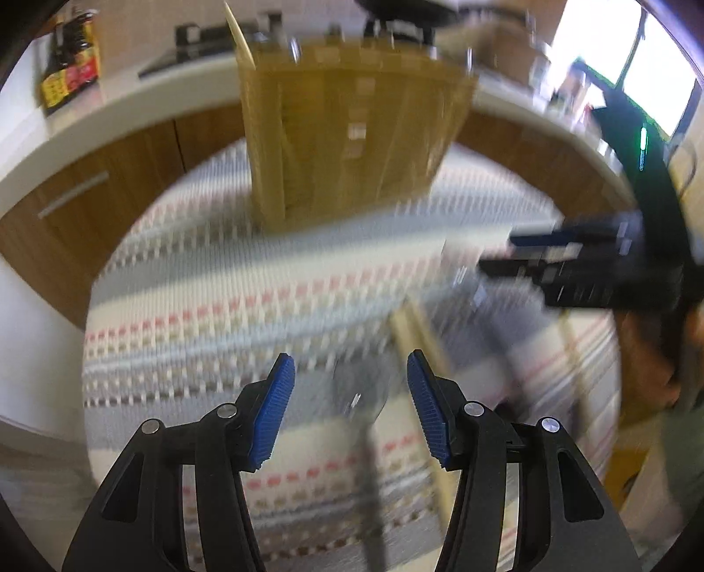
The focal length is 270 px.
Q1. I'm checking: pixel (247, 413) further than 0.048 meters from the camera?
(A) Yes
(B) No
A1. A

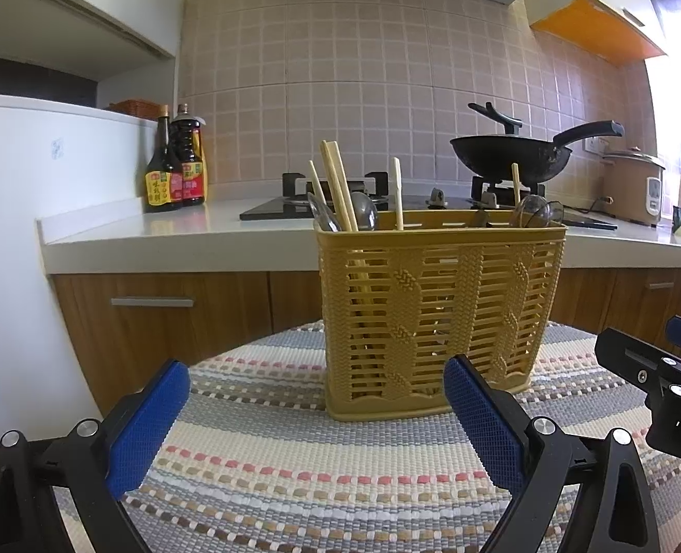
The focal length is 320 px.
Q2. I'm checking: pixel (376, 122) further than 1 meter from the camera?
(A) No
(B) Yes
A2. A

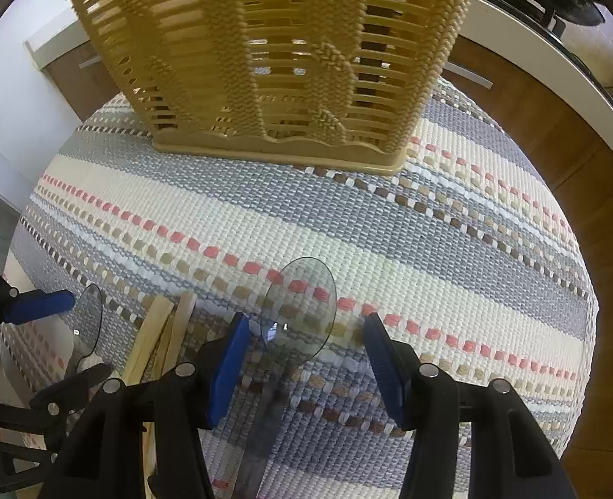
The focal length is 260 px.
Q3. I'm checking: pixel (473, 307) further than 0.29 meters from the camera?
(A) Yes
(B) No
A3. B

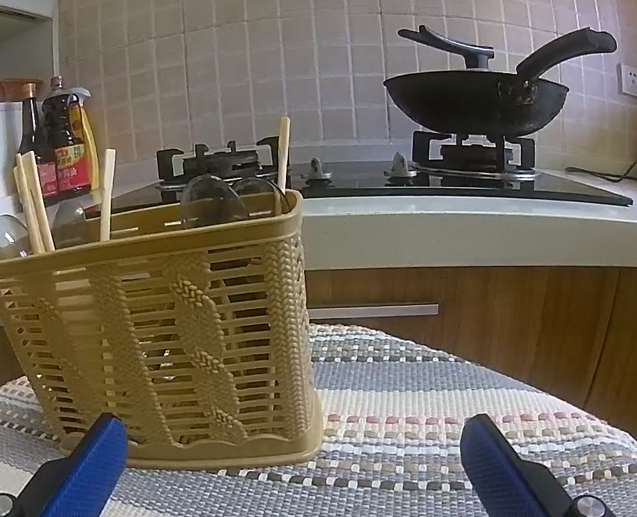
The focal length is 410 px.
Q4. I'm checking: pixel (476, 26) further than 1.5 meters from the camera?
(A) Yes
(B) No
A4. B

